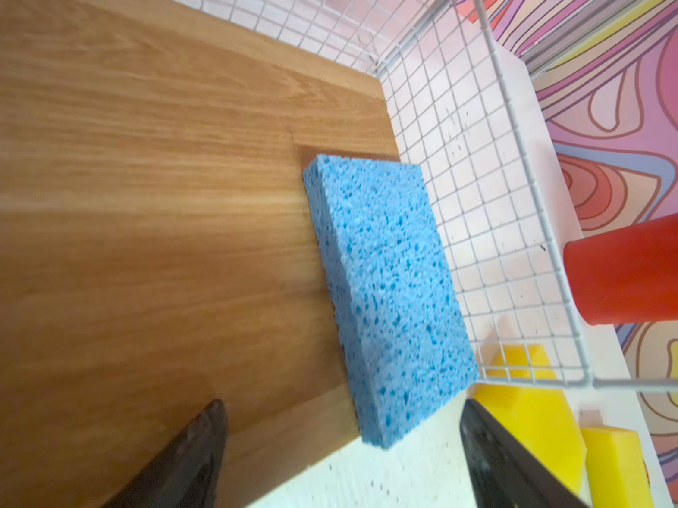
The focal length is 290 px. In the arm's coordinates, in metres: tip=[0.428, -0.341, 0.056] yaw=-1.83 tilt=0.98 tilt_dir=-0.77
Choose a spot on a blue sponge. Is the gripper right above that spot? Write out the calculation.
Blue sponge: at (410, 359)
Where the gripper would land: (300, 411)
Offset right in the picture ≈ 0.047 m
Offset up in the picture ≈ 0.018 m
Picture right, in the arm's axes = (cos(yaw), sin(yaw)) = (cos(-1.83), sin(-1.83)) = (-0.256, -0.967)
Picture up, in the arm's axes = (-sin(yaw), cos(yaw)) = (0.967, -0.256)
Move = offset right · picture right + offset up · picture up = 0.047 · (-0.256, -0.967) + 0.018 · (0.967, -0.256) = (0.005, -0.050) m
New position = tip + move = (0.428, -0.341) + (0.005, -0.050) = (0.433, -0.391) m
Distance to move = √(0.005² + (-0.050)²) = 0.050 m
Lined up (within 0.02 m)? 0.050 ≥ 0.02, so no
